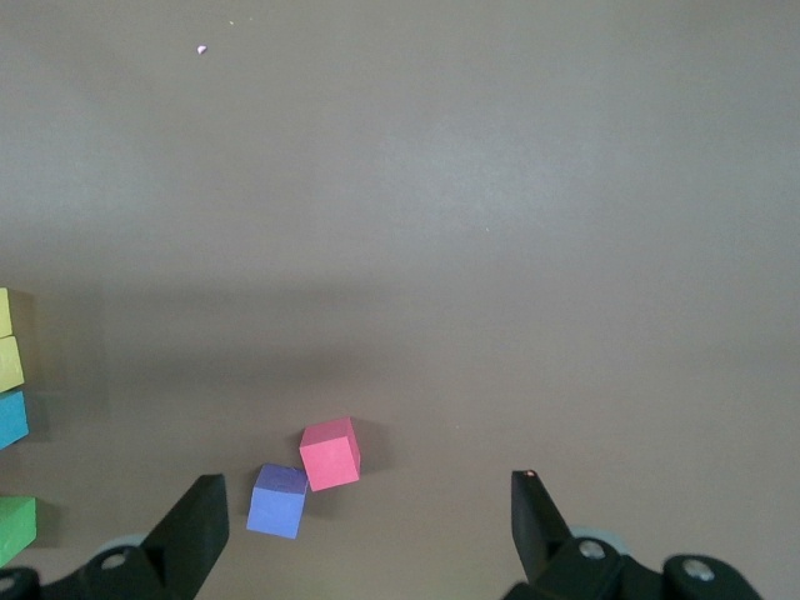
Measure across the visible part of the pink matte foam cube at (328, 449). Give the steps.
Physical size ≈ 7.8 cm
Edge pixels: (322, 424), (338, 485)
Apparent size = sqrt((338 - 322)^2 + (485 - 424)^2) = 63 px
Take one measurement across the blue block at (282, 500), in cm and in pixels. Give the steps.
Physical size ≈ 6.2 cm
Edge pixels: (253, 495), (303, 505)
Apparent size = sqrt((303 - 253)^2 + (505 - 495)^2) = 51 px
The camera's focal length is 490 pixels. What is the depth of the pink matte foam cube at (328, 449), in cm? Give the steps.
Depth = focal length * physical size / apparent size = 490 * 7.8 / 63 = 60.7 cm
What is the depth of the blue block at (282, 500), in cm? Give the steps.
Depth = focal length * physical size / apparent size = 490 * 6.2 / 51 = 59.6 cm
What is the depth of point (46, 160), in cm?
57.0
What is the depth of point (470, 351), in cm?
61.7
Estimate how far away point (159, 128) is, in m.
0.567
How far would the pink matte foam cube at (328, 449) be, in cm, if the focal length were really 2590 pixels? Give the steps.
Depth = focal length * physical size / apparent size = 2590 * 7.8 / 63 = 320.7 cm
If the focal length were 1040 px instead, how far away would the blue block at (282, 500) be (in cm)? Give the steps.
Depth = focal length * physical size / apparent size = 1040 * 6.2 / 51 = 126.4 cm
